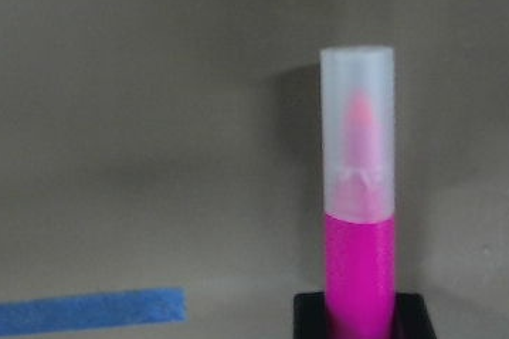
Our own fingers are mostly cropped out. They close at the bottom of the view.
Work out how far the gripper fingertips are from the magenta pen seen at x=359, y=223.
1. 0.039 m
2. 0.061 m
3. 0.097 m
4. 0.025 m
1.
